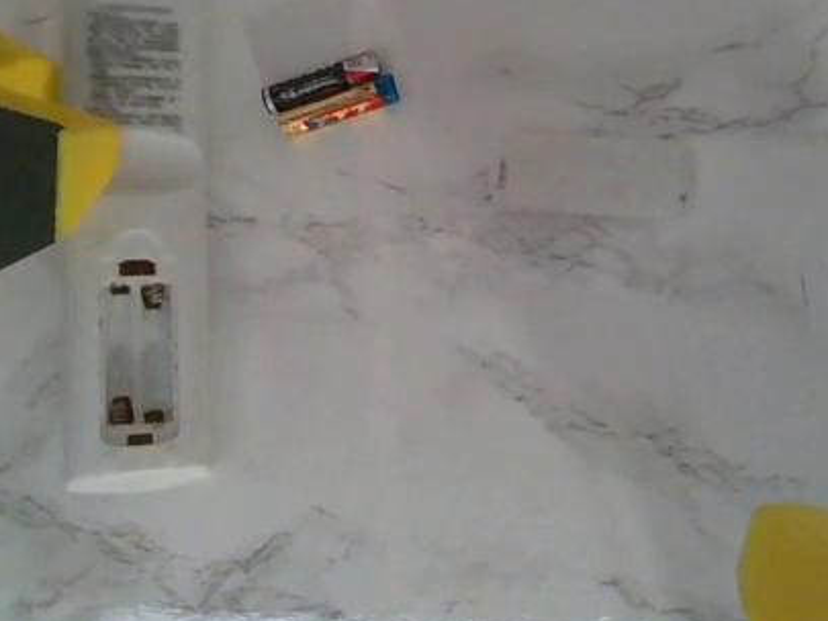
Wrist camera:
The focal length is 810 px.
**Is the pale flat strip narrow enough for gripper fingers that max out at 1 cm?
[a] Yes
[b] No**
[b]

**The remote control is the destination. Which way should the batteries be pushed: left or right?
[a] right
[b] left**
[b]

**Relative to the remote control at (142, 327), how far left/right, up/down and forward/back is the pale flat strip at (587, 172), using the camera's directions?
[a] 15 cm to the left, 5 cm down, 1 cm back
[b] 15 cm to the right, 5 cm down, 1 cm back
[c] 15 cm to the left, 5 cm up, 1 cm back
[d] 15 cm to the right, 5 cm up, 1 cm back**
[d]

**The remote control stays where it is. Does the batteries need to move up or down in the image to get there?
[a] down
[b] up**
[a]

